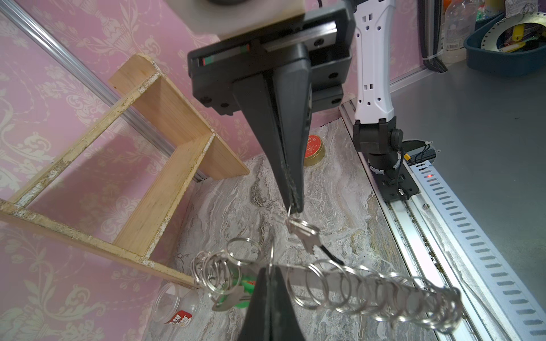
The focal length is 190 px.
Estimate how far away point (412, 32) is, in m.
0.568
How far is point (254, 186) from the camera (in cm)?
70.3
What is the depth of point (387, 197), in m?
0.430
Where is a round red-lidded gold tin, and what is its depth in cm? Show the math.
Location: (315, 152)
Endpoints: (313, 165), (318, 136)
Size in the image = sqrt((318 - 313)^2 + (165 - 136)^2) = 29 px
Actual size ≈ 8.9 cm
Depth = focal length * actual size / size in the image = 190 * 8.9 / 29 = 58.3 cm
